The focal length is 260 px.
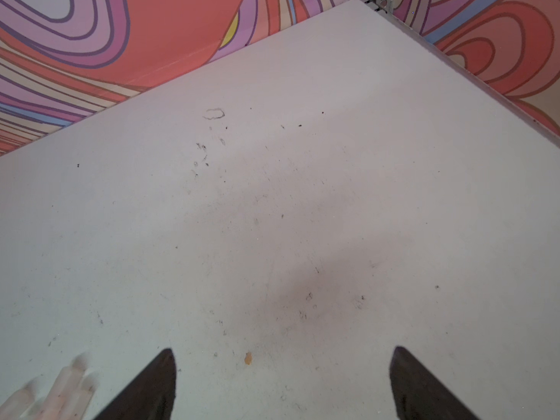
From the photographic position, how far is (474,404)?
160mm

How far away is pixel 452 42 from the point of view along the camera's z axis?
36.5 cm

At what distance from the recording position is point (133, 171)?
1.034 ft

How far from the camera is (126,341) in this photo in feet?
0.71

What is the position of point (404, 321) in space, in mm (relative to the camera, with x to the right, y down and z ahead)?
(91, 77, 188)

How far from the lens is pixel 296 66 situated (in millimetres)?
357

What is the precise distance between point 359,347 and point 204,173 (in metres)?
0.22

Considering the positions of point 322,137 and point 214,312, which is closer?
point 214,312

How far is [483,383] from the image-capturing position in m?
0.16

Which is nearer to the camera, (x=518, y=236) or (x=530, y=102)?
(x=518, y=236)

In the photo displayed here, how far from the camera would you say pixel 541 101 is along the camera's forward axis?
0.949 feet

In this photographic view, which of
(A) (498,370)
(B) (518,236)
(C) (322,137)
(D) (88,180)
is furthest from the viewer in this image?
(D) (88,180)

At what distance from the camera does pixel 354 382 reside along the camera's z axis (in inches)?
6.93

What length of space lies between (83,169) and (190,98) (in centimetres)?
16.5

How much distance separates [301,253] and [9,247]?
13.23 inches

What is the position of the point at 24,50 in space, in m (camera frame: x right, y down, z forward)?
(-0.338, -0.199, 0.341)

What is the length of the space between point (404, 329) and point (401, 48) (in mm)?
321

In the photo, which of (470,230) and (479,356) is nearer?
(479,356)

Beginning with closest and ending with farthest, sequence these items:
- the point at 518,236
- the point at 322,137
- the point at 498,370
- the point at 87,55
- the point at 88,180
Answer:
the point at 498,370, the point at 518,236, the point at 322,137, the point at 88,180, the point at 87,55

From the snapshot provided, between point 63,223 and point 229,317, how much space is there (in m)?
0.23

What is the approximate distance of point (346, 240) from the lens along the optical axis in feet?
0.74

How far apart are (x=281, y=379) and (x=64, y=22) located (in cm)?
47.0

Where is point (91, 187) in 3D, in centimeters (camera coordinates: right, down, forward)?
(-23.2, -2.7, 31.5)
